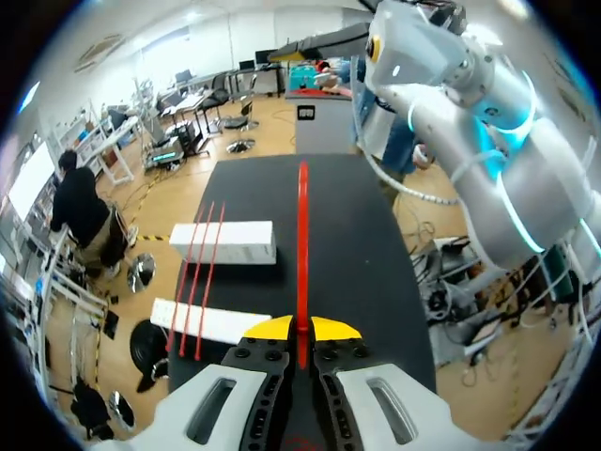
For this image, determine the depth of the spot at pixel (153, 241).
approximately 145.4 cm
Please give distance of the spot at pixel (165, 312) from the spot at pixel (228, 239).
approximately 22.9 cm
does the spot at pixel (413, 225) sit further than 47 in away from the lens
yes
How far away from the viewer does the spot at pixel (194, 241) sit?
approximately 43.6 cm
